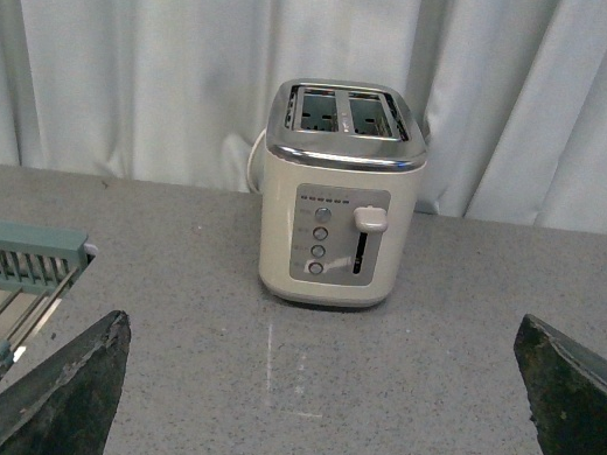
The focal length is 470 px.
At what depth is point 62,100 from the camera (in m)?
0.646

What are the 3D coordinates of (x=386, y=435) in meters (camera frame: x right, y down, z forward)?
(0.068, 0.171, 0.380)

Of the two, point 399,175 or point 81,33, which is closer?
point 399,175

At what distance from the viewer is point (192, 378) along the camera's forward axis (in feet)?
1.327

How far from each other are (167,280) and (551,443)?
47.2cm

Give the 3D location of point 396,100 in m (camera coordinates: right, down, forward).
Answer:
(0.105, -0.144, 0.543)

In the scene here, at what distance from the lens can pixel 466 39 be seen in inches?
21.62

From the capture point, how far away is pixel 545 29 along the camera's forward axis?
1.857ft

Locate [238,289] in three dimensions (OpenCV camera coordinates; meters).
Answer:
(-0.072, 0.070, 0.514)

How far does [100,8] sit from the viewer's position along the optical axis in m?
0.589

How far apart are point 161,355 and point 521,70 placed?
53.6 centimetres

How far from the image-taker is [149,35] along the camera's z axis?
0.595m

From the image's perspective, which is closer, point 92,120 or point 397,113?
point 397,113

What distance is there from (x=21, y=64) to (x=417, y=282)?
61.7 cm

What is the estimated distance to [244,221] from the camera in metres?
0.639

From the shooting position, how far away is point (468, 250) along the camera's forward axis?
2.072 feet

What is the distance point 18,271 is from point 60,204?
110 millimetres

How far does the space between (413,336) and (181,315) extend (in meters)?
0.239

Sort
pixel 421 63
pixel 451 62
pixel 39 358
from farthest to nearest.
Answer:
pixel 421 63, pixel 451 62, pixel 39 358

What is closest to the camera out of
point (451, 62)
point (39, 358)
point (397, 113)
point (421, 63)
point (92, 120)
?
point (39, 358)

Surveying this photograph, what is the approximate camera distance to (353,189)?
414 mm

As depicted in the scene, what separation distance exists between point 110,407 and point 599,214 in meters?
0.757

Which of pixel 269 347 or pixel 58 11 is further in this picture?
pixel 58 11
